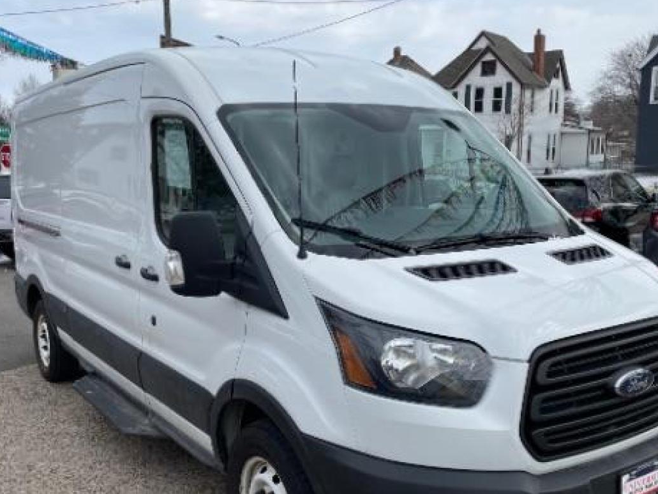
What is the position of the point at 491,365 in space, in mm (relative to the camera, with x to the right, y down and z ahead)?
(539, 395, 2376)

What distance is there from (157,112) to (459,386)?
7.01ft

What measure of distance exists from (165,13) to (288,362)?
19308mm

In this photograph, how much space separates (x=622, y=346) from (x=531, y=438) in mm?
529

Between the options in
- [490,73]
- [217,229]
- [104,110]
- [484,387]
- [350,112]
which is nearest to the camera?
[484,387]

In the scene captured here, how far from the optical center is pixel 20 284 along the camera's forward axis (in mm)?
6398

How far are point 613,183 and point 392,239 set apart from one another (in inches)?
370

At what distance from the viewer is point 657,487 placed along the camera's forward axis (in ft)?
8.84

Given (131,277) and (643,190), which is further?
(643,190)

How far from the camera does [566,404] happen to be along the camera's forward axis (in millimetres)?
2455

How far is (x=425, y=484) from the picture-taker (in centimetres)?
233

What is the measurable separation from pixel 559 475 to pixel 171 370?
1959 mm

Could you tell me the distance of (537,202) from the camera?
12.0 feet

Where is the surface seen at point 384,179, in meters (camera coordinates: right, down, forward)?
(0.26, -0.31, 3.30)

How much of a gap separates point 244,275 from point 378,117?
117 cm

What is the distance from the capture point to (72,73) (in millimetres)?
5081

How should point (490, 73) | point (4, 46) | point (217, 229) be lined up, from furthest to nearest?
point (490, 73), point (4, 46), point (217, 229)

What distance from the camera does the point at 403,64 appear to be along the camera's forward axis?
151 feet

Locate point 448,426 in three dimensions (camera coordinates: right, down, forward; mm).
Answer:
(394, 589, 2338)

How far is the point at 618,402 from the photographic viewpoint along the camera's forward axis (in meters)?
2.57

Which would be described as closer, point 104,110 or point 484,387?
point 484,387

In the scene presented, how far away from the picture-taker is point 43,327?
605cm

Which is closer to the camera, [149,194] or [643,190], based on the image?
[149,194]
